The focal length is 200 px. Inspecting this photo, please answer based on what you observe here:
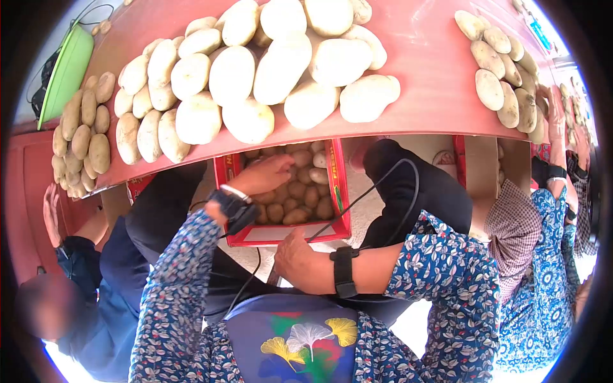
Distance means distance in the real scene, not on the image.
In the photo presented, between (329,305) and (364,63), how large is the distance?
13.40 inches

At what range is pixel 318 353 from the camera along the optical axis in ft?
0.573

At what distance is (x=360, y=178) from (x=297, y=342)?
52.7 centimetres

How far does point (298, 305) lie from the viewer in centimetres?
29.2

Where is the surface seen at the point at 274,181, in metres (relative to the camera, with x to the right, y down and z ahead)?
(-0.050, -0.025, 0.339)

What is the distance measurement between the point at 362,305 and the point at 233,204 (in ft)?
0.877

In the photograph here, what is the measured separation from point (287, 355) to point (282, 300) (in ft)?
0.440

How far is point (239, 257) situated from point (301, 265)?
62.2 cm

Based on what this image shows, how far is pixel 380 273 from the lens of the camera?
19.1cm

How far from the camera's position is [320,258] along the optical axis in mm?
225

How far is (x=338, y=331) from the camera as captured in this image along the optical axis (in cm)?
20.4

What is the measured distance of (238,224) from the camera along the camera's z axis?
1.076 feet

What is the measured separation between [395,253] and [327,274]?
79 mm

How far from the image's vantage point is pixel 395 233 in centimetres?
24.9

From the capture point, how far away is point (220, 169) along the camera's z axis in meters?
0.406

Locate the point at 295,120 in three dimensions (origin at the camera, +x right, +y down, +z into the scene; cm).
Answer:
(-0.9, -8.4, 20.9)

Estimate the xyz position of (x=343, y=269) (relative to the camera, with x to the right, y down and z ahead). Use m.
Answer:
(0.045, 0.084, 0.208)

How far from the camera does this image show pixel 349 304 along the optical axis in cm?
28.5
